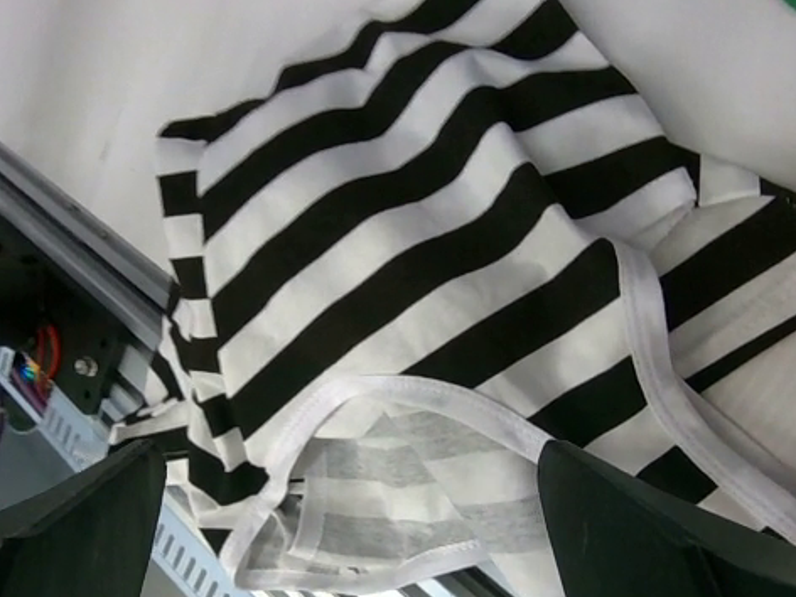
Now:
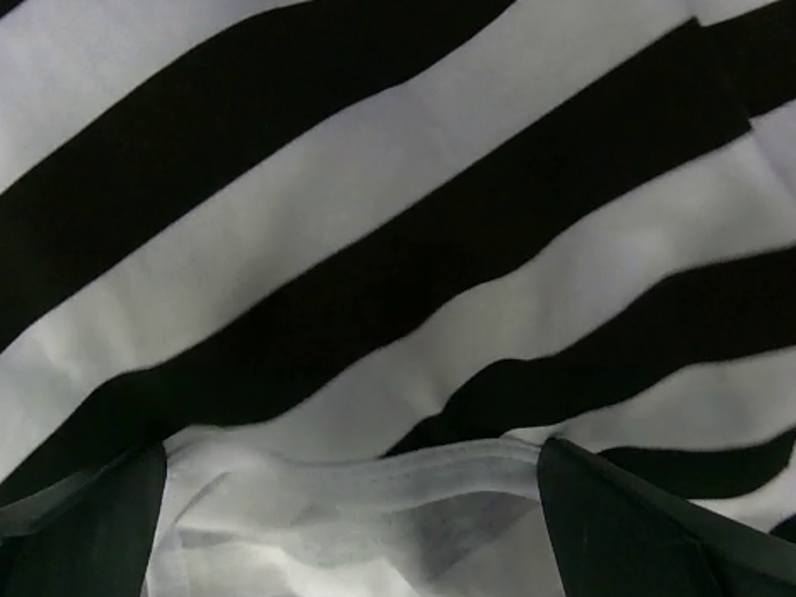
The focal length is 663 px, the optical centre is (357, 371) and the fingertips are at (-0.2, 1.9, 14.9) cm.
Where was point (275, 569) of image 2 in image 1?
[379, 499]
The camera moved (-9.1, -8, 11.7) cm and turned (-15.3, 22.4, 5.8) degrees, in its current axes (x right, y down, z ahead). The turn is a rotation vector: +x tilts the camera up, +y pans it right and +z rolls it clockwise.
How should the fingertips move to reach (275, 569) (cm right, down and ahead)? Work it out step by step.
Same point in image 1: (379, 499)
Lens distortion: small
Without the rotation = (379, 499) rotated by (15.3, -22.4, -5.8) degrees = (114, 332)
Shift in y = 332 - 569 = -237 px
Pixels from centre = 332 - 371 = -39 px
Depth = (focal length * move down - pixels from centre * move ahead) / shift = (663 * (-8) - (-39) * 11.7) / (-237) = (-5304 - (-456.3)) / (-237) = -4847.7 / (-237) = 20.5 cm
Right of the camera = (x - centre x) * depth / focal length = (275 - 357) * 20.5 / 663 = -2.5 cm
Down from the camera = (y - centre y) * depth / focal length = (569 - 371) * 20.5 / 663 = 6.1 cm
Offset = (right, down, depth) - fingertips = (-2.5, 6.1, 20.5) - (-0.2, 1.9, 14.9) = (-2.3, 4.2, 5.6) cm
Between the fingers? no
